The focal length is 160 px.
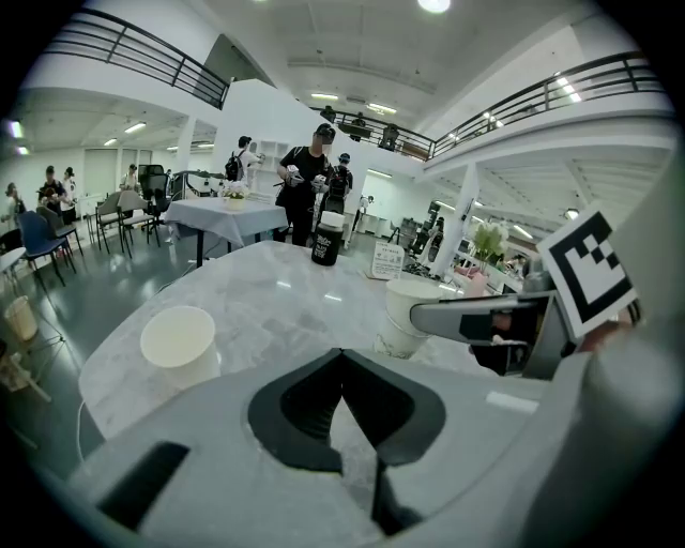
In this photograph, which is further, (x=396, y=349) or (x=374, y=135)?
(x=374, y=135)

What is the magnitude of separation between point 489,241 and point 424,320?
486 millimetres

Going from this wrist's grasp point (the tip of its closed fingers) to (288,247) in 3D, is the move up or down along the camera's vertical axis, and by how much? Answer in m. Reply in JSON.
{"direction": "up", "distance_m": 0.133}

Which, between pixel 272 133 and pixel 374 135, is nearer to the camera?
pixel 272 133

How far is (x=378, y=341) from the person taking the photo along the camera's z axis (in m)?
0.214

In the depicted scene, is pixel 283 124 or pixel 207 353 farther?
pixel 283 124

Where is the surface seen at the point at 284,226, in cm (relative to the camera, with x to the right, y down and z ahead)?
(-55.7, -42.0, 148.0)

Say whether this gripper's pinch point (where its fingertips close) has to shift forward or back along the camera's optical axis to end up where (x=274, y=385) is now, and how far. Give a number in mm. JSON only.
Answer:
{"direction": "back", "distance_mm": 51}

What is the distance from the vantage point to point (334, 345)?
23.5 cm

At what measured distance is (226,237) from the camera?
0.850 metres

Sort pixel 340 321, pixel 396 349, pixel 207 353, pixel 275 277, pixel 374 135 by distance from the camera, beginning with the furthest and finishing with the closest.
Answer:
1. pixel 374 135
2. pixel 275 277
3. pixel 340 321
4. pixel 396 349
5. pixel 207 353

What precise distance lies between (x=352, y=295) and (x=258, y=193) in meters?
3.411

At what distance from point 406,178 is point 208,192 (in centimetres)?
524.9

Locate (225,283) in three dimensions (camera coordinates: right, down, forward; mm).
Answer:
(-241, 27, 291)

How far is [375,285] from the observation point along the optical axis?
0.463m

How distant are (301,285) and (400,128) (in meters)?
5.817

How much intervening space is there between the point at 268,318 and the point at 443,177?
16.625 ft

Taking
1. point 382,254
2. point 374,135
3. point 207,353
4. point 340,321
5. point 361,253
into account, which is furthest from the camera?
point 374,135

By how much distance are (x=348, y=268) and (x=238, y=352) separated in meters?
0.402

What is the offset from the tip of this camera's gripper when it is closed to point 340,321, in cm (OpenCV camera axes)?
(-1.0, 4.1, 17.8)

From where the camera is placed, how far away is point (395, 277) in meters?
0.516

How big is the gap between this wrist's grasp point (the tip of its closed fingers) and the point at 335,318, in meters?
0.187

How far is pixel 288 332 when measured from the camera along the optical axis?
23.3 cm

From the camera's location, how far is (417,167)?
13.598 feet

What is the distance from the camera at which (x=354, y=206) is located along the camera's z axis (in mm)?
3342

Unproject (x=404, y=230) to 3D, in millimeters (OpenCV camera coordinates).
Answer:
(1915, -1219, 4759)

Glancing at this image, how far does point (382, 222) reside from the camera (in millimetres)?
5026
